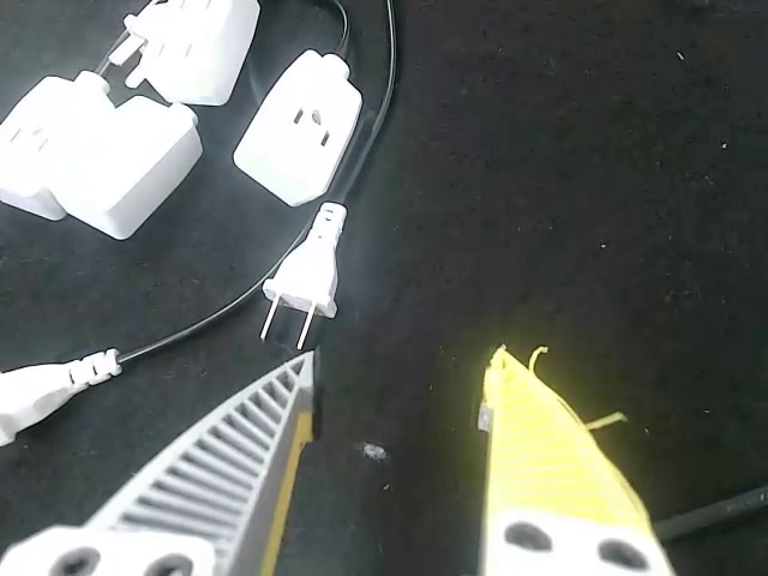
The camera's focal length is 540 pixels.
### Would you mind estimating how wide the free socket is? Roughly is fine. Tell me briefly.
I'd estimate 3 centimeters.

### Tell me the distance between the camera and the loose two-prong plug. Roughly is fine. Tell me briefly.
Looks like 18 centimeters.

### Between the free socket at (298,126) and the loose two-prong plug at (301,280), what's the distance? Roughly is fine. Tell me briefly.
I'd say 5 centimeters.

